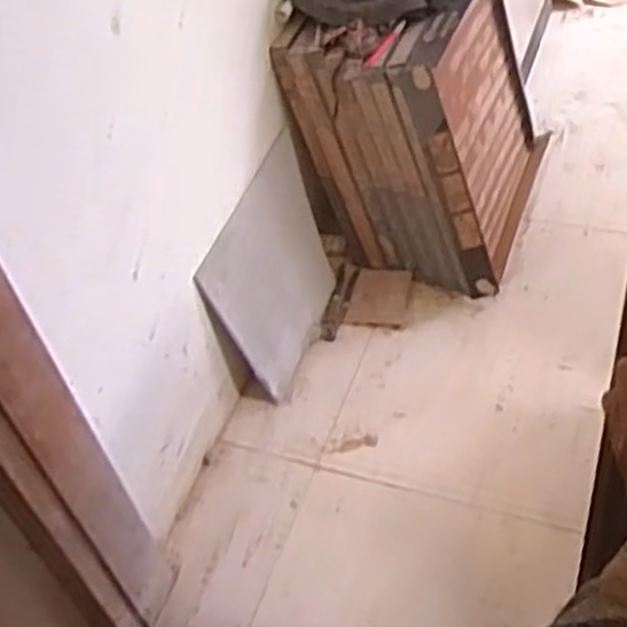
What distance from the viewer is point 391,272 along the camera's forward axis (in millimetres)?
2087

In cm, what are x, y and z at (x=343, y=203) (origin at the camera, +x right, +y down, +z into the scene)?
(7.0, -25.6, 199.8)

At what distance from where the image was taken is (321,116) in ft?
5.943

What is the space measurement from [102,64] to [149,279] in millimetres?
381

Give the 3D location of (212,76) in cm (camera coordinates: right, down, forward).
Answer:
(-18.4, -43.3, 156.8)

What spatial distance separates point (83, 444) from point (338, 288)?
942 millimetres

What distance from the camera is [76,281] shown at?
133.4 centimetres

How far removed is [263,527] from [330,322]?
0.517m

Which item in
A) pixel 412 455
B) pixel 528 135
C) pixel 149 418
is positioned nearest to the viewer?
pixel 149 418

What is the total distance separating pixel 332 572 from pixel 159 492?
0.353 metres

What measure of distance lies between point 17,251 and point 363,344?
3.113ft

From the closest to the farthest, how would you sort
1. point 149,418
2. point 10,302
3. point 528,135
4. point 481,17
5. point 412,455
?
point 10,302 → point 149,418 → point 412,455 → point 481,17 → point 528,135

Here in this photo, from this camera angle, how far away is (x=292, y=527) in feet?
5.583

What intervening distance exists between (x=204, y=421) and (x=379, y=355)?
1.394ft

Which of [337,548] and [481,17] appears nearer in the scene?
[337,548]

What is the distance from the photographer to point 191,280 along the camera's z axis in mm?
1640

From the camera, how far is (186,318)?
164.1 centimetres

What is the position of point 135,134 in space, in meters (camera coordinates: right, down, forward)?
(-0.278, -0.282, 1.364)

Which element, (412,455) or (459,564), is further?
(412,455)

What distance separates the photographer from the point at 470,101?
199.4 cm

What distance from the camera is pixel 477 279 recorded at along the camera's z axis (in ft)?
6.542

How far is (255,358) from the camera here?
1834mm
